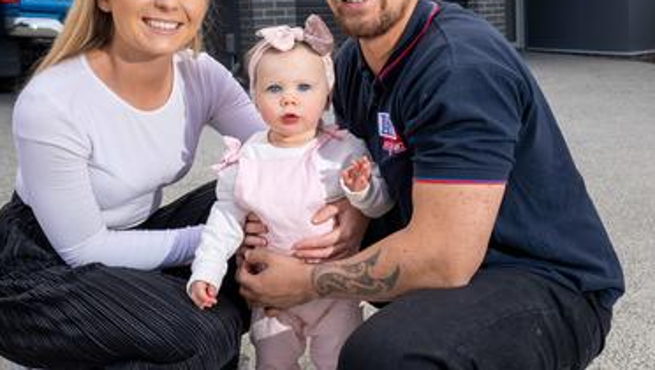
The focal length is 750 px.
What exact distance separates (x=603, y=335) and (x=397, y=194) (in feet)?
2.03

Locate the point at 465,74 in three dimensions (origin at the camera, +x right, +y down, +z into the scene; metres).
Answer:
(0.30, -0.24, 1.62)

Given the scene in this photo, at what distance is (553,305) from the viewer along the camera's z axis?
1744 mm

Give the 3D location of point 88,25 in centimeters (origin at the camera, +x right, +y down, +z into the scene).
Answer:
(-64, -43, 205)

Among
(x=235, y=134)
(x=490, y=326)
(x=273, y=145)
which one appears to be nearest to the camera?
(x=490, y=326)

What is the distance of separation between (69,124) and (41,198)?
0.63 feet

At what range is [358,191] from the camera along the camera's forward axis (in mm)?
1789

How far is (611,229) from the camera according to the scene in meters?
3.93

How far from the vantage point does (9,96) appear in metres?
8.22

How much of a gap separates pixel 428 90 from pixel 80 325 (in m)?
0.96

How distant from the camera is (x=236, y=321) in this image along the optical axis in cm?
191

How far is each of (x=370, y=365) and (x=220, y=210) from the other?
0.56 m

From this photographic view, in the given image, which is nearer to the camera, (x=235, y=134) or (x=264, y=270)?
(x=264, y=270)

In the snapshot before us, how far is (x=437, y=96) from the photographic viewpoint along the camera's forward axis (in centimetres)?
162

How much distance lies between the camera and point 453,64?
1636 mm

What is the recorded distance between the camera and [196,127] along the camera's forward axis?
2283 millimetres

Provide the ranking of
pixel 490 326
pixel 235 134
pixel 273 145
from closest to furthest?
1. pixel 490 326
2. pixel 273 145
3. pixel 235 134

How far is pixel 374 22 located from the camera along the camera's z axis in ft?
6.01

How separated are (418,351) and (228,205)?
623mm

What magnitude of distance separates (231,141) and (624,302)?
1.81 meters

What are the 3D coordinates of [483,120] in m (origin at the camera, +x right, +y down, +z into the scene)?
(0.33, -0.14, 1.58)

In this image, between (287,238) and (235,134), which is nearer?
(287,238)

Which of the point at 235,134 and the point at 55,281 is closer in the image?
the point at 55,281
